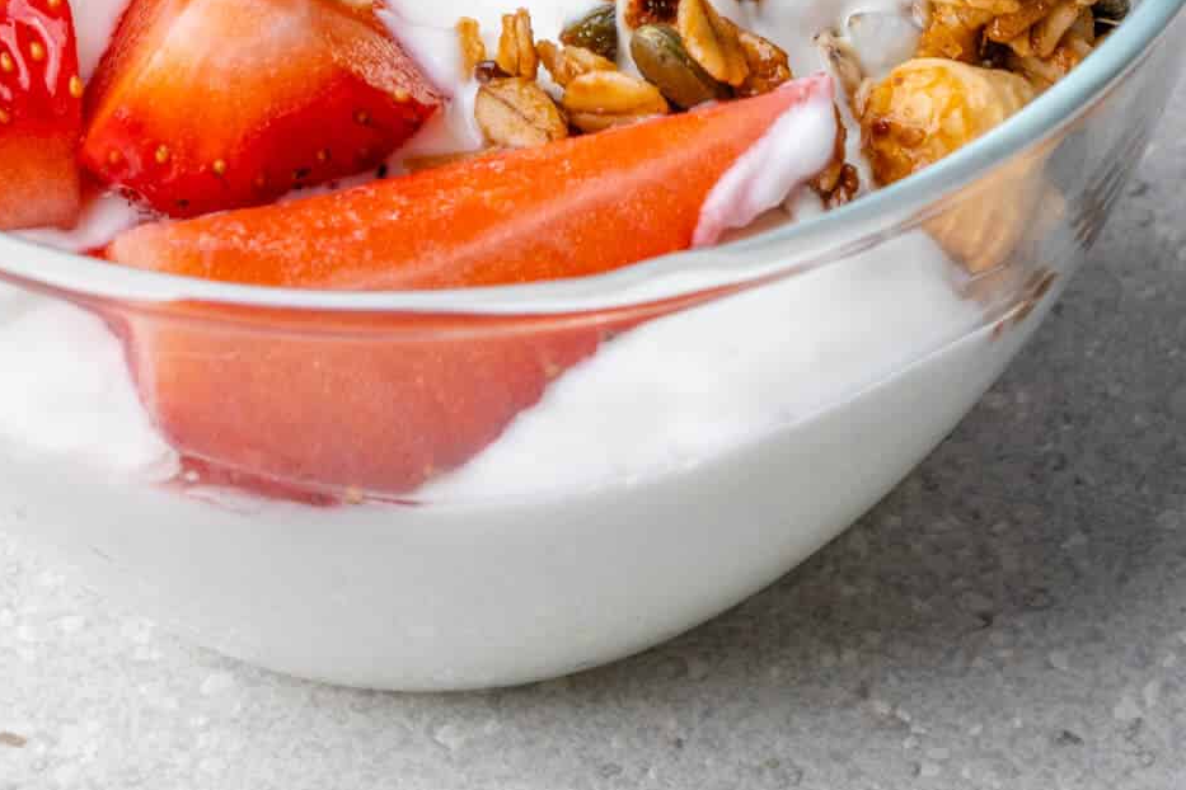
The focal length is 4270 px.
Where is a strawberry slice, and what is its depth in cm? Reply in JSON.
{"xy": [436, 240], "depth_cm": 28.5}
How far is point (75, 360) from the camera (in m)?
0.280
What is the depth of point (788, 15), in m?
0.308
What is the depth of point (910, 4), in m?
0.311
